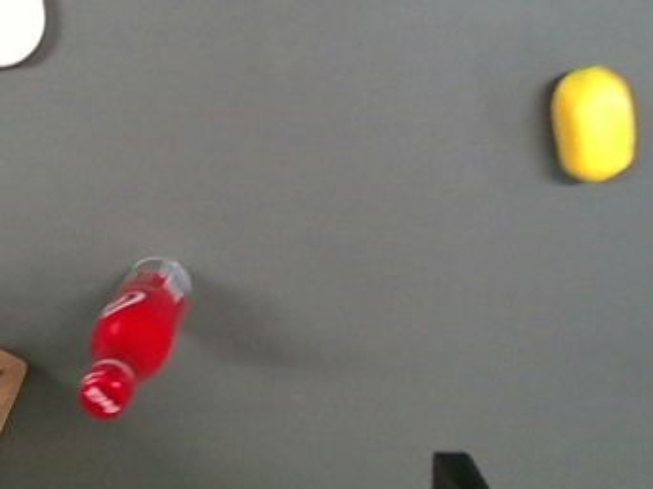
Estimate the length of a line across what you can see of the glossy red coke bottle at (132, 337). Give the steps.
Real size ≈ 4.9 cm
Edges: (98, 321), (167, 355)
Size in pixels = √((167 - 98)² + (355 - 321)²) = 77 px
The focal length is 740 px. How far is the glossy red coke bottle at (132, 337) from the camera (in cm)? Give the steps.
Depth = focal length · real size / size in pixels = 740 · 4.9 / 77 = 47.1 cm
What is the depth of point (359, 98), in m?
0.551
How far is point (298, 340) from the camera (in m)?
0.596
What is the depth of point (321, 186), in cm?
56.6
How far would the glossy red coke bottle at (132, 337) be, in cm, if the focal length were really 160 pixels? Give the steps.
Depth = focal length · real size / size in pixels = 160 · 4.9 / 77 = 10.2 cm
